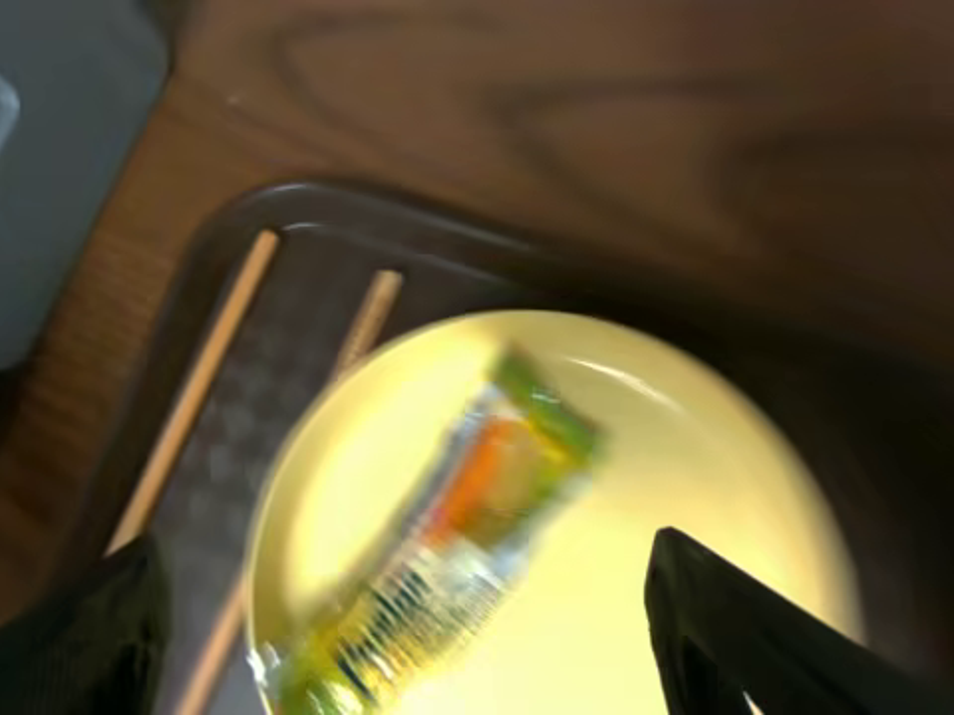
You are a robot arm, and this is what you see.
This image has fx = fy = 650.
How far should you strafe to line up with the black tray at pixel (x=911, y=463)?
right: 7 inches
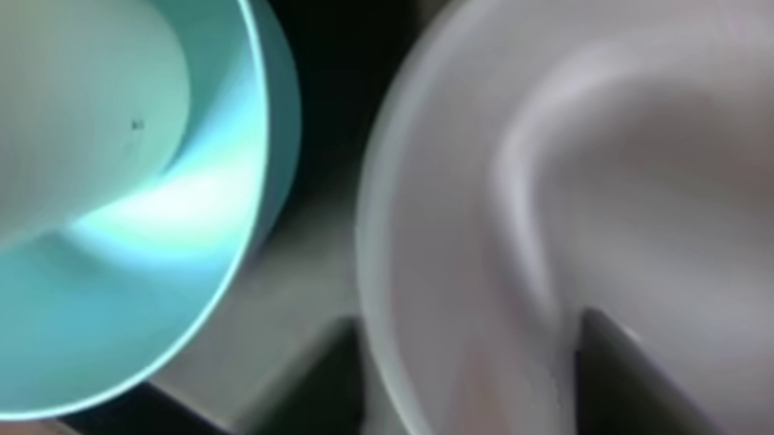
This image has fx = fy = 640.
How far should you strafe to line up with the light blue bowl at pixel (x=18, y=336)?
left: 4 inches
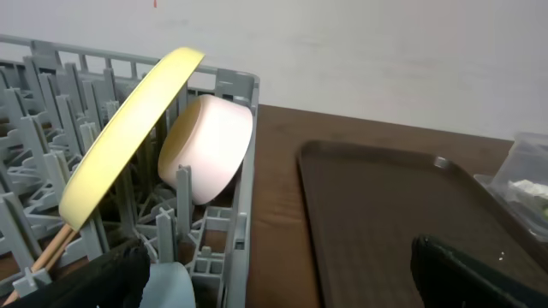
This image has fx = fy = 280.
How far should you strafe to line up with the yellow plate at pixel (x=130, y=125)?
left: 4 inches
